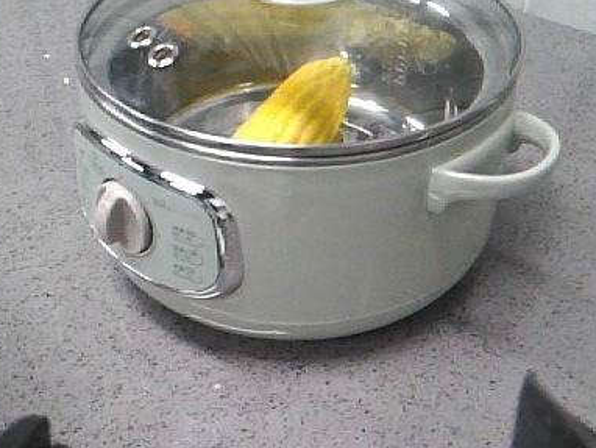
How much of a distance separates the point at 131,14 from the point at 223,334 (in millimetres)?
196

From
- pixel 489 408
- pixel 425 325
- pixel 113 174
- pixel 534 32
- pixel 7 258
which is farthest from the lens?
pixel 534 32

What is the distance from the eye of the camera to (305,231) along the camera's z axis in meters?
0.36

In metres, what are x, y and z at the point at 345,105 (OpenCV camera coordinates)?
(0.030, -0.074, 0.487)

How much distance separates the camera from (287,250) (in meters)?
0.36

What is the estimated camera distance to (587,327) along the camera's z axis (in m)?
0.45

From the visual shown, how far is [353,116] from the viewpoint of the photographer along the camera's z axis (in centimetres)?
51.6

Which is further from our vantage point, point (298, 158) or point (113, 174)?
point (113, 174)

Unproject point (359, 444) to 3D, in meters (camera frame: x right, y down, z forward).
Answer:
(0.031, 0.110, 0.383)

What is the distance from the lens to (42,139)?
1.916 ft

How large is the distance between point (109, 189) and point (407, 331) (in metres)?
0.19

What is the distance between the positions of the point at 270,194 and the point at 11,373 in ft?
0.60

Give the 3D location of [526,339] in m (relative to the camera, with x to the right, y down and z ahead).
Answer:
(0.129, 0.066, 0.439)

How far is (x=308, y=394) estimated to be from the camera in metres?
0.41

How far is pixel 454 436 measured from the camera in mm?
388

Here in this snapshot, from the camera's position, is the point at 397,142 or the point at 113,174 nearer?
the point at 397,142

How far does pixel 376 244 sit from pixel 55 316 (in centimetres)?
20.0

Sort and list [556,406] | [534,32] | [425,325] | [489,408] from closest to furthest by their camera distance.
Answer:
[556,406] < [489,408] < [425,325] < [534,32]

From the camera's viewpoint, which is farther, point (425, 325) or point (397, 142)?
point (425, 325)

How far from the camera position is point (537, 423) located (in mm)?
104

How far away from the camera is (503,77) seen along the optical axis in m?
0.39

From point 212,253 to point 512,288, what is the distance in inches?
8.04
